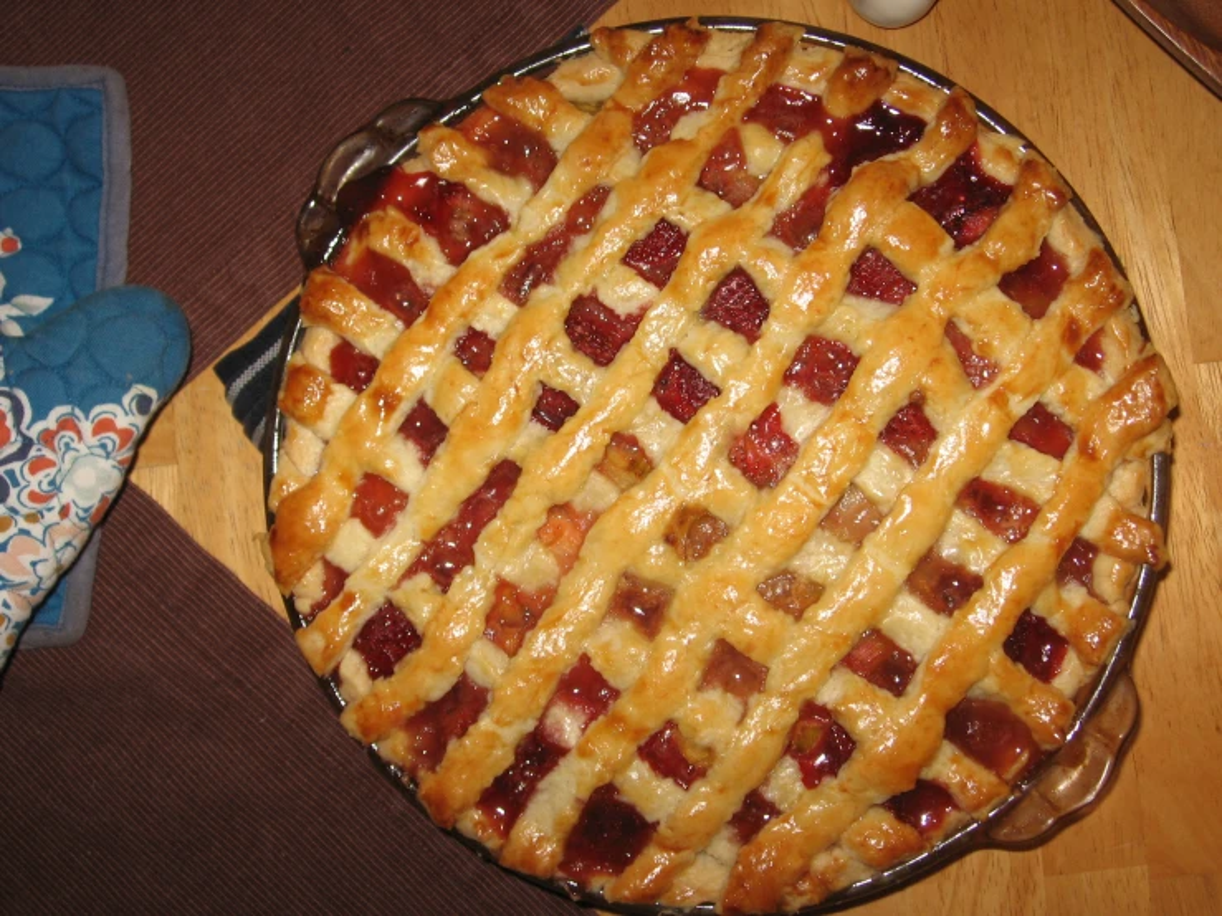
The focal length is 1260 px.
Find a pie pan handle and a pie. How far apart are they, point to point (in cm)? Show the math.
Pie pan handle: pixel (1072, 774), depth ≈ 35.6 cm
Pie: pixel (713, 467), depth ≈ 33.3 cm
Difference across the image ≈ 13.5 cm
Depth difference = 35.6 - 33.3 = 2.3 cm
Total distance = √(difference across the image² + depth difference²) = √(13.5² + 2.3²) = 13.7 cm
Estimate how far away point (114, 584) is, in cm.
42.7
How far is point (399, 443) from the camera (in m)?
0.351
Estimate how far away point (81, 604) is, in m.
0.425
